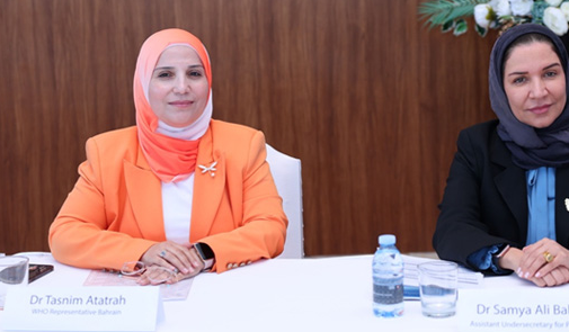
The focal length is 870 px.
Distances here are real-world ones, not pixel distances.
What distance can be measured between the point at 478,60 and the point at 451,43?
0.16m

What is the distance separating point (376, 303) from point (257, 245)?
56 centimetres

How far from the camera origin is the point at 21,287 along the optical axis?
1.83m

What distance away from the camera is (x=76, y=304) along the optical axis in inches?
66.7

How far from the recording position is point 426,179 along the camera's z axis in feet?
14.3

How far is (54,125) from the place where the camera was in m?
4.32

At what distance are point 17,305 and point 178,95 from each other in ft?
2.89

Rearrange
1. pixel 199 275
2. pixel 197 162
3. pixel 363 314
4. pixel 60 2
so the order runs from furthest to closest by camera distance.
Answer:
pixel 60 2 → pixel 197 162 → pixel 199 275 → pixel 363 314

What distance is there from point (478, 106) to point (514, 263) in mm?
2376

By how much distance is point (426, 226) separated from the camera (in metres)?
4.38

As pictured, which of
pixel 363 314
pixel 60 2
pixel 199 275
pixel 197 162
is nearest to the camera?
pixel 363 314

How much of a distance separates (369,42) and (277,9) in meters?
0.47

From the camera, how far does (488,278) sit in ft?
6.54

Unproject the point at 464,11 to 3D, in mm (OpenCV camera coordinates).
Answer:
(747, -640, 3583)

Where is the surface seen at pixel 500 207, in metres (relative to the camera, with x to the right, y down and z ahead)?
(0.58, 0.11, 2.35)

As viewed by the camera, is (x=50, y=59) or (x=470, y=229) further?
(x=50, y=59)

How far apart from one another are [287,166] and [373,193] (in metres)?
1.74

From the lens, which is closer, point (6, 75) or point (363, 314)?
point (363, 314)

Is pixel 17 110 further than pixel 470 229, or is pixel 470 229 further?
pixel 17 110

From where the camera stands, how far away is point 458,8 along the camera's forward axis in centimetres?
362

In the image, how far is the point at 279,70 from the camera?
4276 mm

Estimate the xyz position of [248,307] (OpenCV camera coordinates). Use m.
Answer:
(-0.07, 0.29, 1.83)

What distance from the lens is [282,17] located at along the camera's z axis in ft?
13.9
